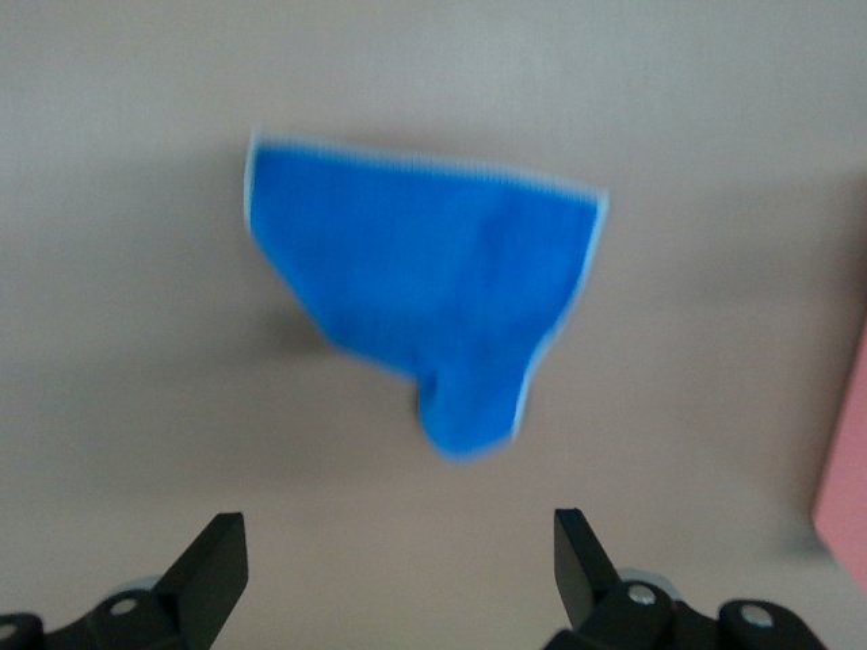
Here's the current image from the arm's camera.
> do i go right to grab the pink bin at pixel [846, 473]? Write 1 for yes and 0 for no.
1
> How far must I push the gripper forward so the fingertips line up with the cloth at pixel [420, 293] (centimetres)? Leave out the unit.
20.7
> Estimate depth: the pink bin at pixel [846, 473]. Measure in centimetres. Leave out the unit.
39.4
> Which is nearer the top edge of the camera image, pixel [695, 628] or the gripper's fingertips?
the gripper's fingertips
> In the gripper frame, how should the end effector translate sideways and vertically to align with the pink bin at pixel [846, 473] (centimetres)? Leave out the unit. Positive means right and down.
[32.3, 7.7]
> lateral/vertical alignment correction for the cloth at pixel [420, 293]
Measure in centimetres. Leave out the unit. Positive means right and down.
[0.2, -6.0]
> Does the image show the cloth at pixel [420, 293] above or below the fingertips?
above
